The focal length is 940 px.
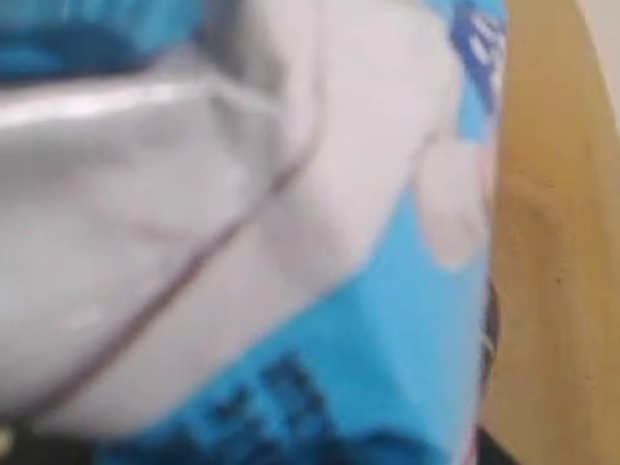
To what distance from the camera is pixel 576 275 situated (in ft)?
1.418

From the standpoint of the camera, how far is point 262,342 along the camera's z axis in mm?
62

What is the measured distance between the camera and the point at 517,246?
449mm

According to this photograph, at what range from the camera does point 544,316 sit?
42.8 cm

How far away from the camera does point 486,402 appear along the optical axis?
416mm

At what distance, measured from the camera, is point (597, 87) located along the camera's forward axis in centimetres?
32.8

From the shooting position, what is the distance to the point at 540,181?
452 mm

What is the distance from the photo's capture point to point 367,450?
6.4 centimetres

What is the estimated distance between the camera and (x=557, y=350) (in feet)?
1.373
